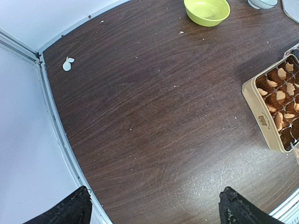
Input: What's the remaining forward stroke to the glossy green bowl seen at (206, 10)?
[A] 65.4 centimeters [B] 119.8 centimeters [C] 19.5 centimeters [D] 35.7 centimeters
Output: D
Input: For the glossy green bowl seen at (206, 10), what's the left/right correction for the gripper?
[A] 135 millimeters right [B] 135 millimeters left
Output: A
